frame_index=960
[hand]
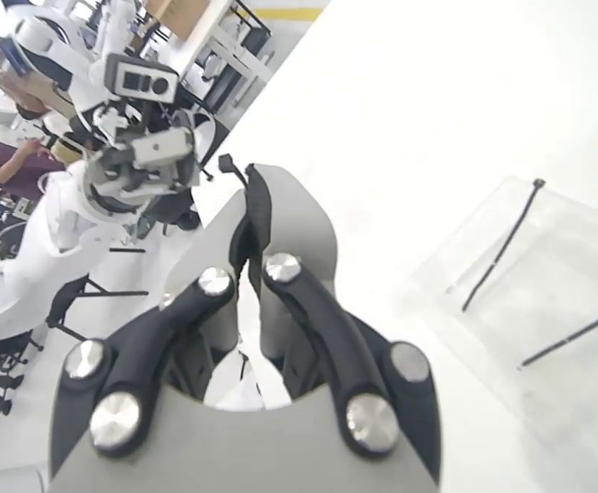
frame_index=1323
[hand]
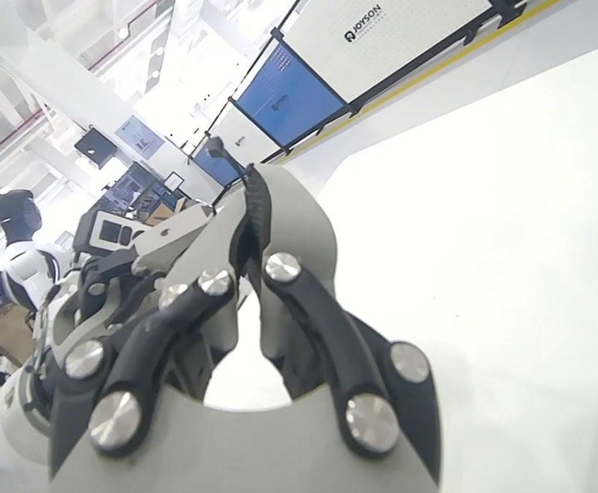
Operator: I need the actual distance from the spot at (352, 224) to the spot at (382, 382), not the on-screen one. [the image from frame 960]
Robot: Just about 28.8 centimetres.
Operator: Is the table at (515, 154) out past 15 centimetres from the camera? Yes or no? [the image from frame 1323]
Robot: yes
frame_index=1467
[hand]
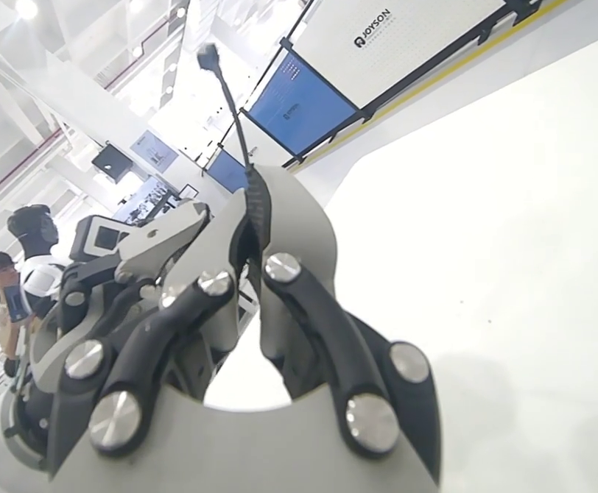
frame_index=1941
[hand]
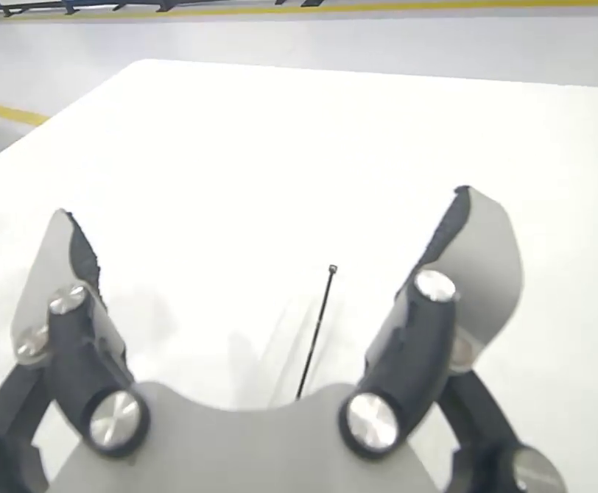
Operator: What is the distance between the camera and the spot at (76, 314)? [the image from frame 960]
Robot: That's 318.4 centimetres.
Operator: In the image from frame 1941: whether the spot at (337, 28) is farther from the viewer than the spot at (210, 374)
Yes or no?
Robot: yes
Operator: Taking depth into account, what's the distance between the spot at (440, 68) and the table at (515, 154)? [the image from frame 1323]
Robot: The distance is about 231.1 centimetres.
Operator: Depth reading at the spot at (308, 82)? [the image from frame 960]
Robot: The depth is 48.9 centimetres.
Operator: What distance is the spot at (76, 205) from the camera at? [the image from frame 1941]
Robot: Estimated at 32.7 centimetres.
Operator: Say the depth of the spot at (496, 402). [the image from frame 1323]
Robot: Around 23.4 centimetres.
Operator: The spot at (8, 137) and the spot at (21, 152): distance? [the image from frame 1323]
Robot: roughly 33.9 centimetres
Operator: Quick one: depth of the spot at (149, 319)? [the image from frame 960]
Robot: I'd estimate 7.3 centimetres.
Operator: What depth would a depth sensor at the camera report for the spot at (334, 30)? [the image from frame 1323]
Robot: 242.3 centimetres.
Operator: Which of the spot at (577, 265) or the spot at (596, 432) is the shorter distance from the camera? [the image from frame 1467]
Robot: I'd say the spot at (596, 432).
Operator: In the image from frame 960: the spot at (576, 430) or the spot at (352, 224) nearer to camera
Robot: The spot at (576, 430) is the nearer one.
